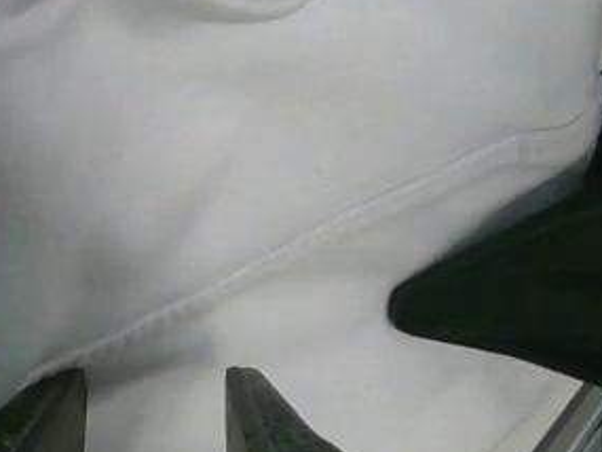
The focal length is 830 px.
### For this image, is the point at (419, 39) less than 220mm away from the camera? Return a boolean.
True

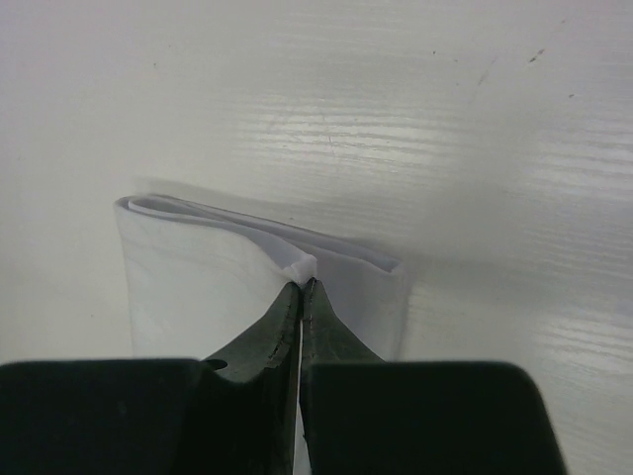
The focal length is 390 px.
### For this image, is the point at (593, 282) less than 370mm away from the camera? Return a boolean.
True

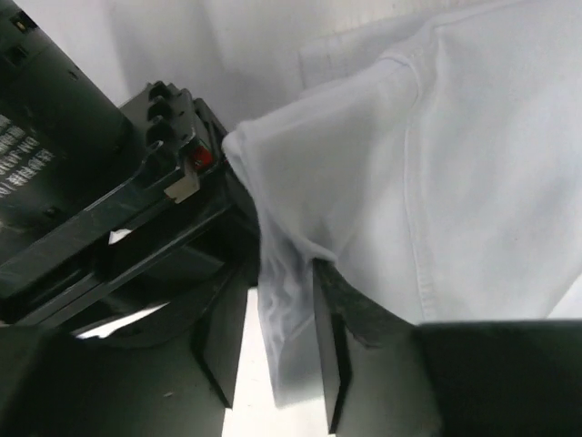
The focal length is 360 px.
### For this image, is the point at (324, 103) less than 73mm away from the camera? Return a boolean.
False

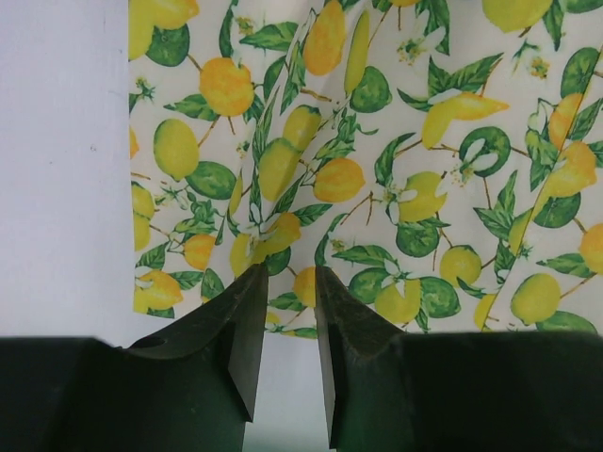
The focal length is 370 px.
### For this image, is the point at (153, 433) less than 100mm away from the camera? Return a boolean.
True

